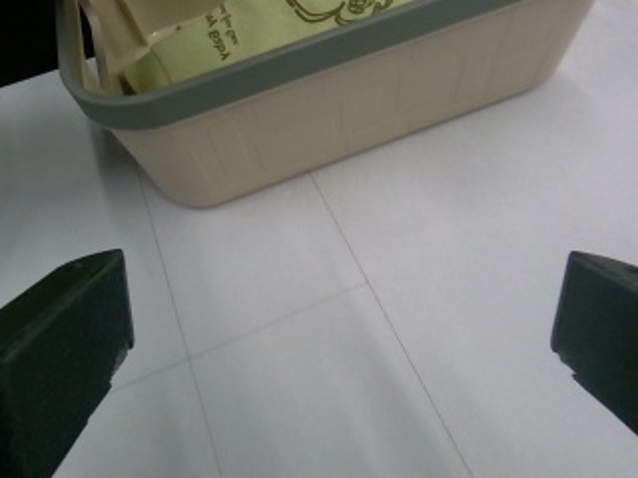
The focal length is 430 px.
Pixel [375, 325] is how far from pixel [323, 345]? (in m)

0.025 metres

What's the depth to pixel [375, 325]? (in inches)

7.9 inches

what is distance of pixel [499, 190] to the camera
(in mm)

228 millimetres

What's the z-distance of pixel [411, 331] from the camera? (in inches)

7.8 inches

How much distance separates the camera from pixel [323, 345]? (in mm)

197 millimetres

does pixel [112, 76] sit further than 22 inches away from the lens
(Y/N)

N

